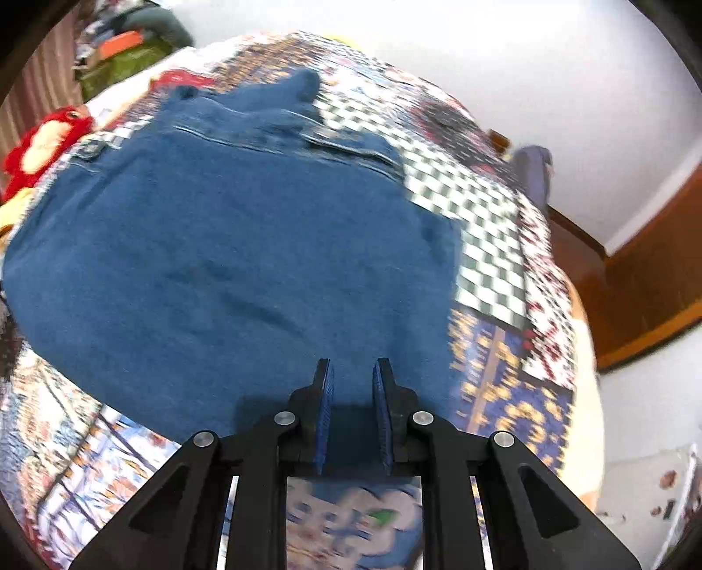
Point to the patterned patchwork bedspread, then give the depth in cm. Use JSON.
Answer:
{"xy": [492, 237], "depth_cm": 23.5}

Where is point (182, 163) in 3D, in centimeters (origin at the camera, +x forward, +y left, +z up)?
(14.5, 12.0, 9.3)

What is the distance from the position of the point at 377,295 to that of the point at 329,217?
2.10 inches

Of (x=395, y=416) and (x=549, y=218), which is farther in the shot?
(x=549, y=218)

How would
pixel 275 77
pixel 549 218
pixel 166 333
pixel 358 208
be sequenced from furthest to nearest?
1. pixel 549 218
2. pixel 275 77
3. pixel 358 208
4. pixel 166 333

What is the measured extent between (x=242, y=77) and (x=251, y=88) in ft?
0.82

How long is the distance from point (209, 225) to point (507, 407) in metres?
0.23

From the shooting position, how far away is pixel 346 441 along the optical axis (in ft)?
0.39

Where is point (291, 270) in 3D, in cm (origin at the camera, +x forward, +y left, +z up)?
(14.1, 3.3, 1.3)

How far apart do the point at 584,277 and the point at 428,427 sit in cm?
177.7

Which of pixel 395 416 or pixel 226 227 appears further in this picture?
pixel 226 227

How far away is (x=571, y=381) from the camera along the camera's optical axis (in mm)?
167

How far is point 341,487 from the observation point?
0.12 metres

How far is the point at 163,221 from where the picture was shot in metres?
0.13

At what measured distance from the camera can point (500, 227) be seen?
247 mm

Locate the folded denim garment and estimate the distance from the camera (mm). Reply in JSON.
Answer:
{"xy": [228, 246], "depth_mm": 137}

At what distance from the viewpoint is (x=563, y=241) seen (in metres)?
1.28

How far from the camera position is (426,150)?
27.5 centimetres

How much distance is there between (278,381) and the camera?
124mm
